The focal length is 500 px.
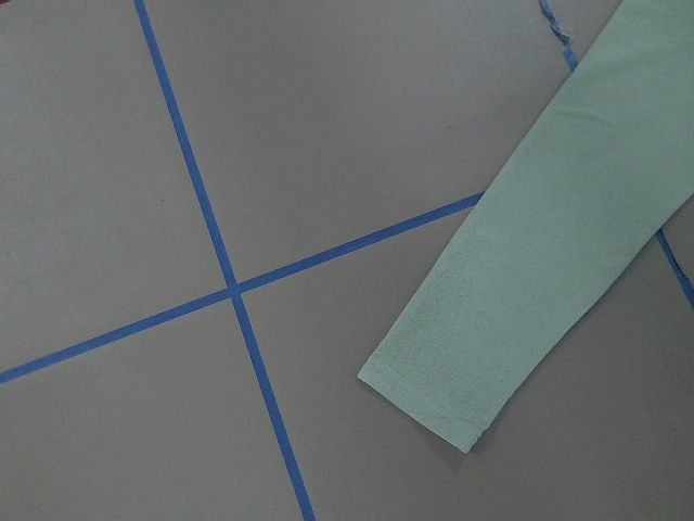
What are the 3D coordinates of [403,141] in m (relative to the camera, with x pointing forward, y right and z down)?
(0.503, 0.056, -0.122)

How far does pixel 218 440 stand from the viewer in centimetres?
46.0

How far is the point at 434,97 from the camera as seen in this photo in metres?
0.511

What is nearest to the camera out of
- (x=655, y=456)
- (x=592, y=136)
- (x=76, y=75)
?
(x=655, y=456)

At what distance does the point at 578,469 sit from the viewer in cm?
44.3

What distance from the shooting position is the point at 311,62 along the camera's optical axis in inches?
20.61

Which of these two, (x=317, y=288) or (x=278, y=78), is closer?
(x=317, y=288)

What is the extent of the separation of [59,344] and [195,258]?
152 mm

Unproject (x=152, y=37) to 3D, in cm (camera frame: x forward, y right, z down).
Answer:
(53.6, -20.8, -24.1)

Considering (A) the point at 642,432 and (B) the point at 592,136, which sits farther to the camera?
(B) the point at 592,136

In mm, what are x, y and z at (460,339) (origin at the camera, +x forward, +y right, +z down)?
(468, 104, 70)

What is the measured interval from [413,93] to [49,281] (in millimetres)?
407

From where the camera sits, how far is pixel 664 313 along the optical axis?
46.4cm

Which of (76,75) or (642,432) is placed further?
(76,75)

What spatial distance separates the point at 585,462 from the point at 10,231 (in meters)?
0.588

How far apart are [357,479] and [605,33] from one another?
19.94 inches

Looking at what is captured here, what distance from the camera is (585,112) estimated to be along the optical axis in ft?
1.650

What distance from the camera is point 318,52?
525 millimetres

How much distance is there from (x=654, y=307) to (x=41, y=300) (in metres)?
0.581

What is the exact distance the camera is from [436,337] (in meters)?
0.469

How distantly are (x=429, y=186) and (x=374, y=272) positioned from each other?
0.102 meters

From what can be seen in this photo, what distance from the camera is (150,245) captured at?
0.495 metres

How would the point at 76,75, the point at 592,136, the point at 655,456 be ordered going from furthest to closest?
the point at 76,75, the point at 592,136, the point at 655,456
